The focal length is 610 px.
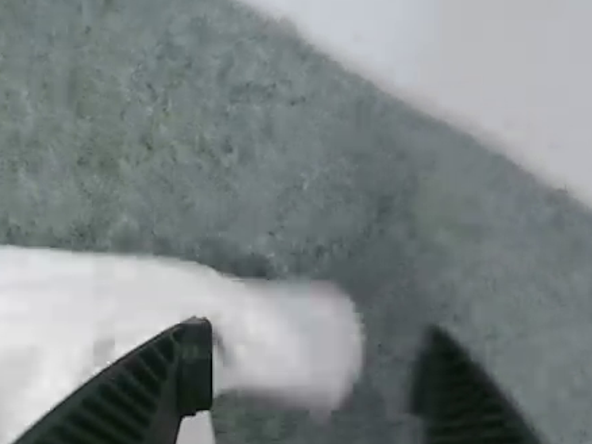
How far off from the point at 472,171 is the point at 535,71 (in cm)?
4.5

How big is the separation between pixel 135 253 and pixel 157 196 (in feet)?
0.071

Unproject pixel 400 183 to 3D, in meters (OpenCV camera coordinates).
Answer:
(0.041, -0.015, 0.245)

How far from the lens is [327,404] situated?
0.205 metres

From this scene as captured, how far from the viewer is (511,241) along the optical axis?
258mm

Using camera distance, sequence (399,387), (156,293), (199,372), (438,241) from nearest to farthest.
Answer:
(199,372), (156,293), (399,387), (438,241)

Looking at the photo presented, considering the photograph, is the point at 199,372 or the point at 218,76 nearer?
the point at 199,372

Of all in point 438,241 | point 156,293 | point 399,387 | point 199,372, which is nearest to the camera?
point 199,372

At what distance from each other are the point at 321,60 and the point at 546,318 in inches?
5.46

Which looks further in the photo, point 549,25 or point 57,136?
point 549,25

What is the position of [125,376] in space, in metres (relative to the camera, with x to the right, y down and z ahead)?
(-0.030, 0.027, 0.105)

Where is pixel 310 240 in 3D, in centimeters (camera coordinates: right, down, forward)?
(0.5, 0.7, 22.1)

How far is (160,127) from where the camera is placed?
21.2cm

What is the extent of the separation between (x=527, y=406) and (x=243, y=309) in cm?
11.8

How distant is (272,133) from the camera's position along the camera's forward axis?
0.753ft

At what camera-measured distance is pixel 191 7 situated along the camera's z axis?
23.3cm

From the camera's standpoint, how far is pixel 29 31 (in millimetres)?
204

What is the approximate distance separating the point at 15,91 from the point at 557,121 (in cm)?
20.6

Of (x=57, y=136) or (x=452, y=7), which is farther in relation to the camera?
(x=452, y=7)

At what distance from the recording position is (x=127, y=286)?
18.3 centimetres

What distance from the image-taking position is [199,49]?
22.8cm

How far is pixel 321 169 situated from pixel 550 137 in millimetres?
103

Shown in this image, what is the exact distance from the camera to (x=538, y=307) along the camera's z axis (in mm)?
253
